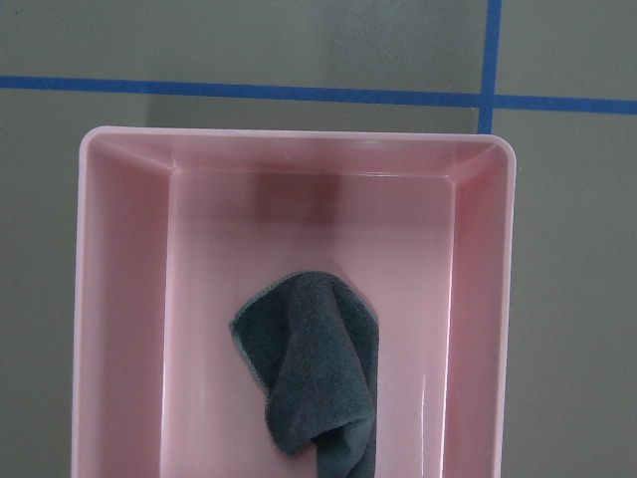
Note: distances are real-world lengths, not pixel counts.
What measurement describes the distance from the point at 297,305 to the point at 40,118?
0.265 meters

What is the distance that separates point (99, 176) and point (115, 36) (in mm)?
158

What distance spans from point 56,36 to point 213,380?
0.311 m

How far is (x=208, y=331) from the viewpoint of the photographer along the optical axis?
369mm

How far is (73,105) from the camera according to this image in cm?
37.8

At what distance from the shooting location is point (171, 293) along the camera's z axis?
0.371 metres

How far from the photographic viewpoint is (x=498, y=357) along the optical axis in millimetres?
253

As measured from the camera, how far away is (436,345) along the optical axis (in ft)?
1.156

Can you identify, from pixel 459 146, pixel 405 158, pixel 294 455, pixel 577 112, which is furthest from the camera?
pixel 294 455

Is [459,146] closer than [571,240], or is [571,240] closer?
[459,146]

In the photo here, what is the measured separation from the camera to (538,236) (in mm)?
344

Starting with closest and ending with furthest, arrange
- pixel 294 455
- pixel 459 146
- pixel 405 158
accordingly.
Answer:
1. pixel 459 146
2. pixel 405 158
3. pixel 294 455

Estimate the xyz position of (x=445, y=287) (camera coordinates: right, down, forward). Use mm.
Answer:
(96, 38, 351)

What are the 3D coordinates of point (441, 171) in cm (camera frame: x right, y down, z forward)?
(8.8, -4.8, 33.4)

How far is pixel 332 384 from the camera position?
30.2 centimetres

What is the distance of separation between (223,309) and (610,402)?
0.303 meters

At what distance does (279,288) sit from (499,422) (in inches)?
7.13

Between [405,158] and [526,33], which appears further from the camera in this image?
[526,33]

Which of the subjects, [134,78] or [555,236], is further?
[134,78]

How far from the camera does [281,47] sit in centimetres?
36.0

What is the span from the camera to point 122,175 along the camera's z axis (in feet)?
1.006

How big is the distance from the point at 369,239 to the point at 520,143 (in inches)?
5.22

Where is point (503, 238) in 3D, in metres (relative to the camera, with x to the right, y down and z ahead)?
(0.100, 0.001, 0.251)
